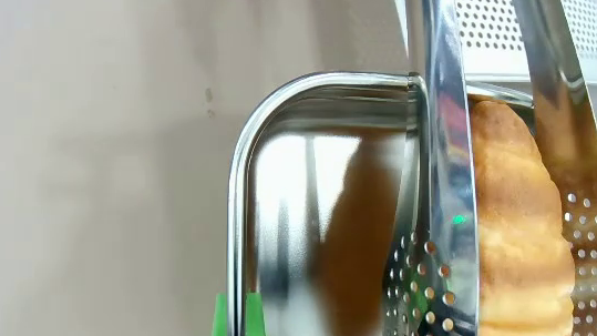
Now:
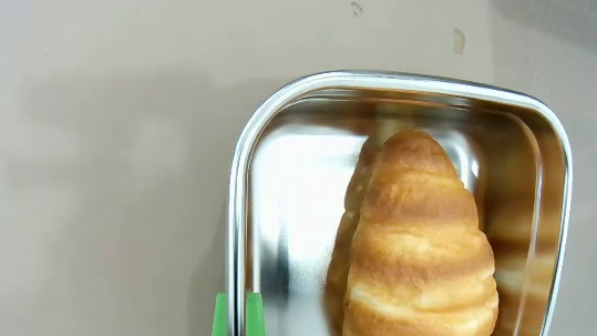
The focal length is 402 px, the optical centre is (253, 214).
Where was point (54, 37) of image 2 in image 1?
[41, 160]
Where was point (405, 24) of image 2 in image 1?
[232, 127]
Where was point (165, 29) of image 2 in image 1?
[97, 153]
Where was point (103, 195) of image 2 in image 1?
[75, 244]
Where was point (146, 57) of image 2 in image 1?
[89, 169]
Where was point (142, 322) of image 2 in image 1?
[102, 312]
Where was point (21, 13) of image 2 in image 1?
[21, 147]
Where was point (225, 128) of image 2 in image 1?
[133, 203]
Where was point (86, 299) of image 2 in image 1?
[71, 301]
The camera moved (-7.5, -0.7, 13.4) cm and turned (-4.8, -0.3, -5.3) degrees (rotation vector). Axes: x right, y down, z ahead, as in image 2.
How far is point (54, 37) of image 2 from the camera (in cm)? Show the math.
Same point in image 1: (41, 160)
Lens distortion: too large to triangulate
Depth by eye ≈ 14.0 cm
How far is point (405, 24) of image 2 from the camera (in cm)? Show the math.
Same point in image 1: (232, 127)
Lens distortion: too large to triangulate
Depth by eye ≈ 15.7 cm
